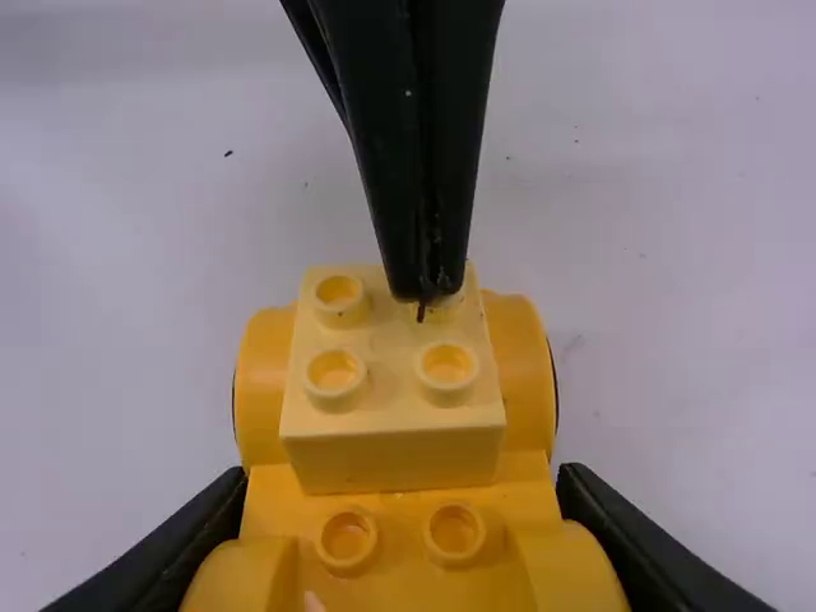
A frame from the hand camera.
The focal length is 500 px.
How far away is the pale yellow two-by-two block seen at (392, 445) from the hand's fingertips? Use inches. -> 0.9 in.
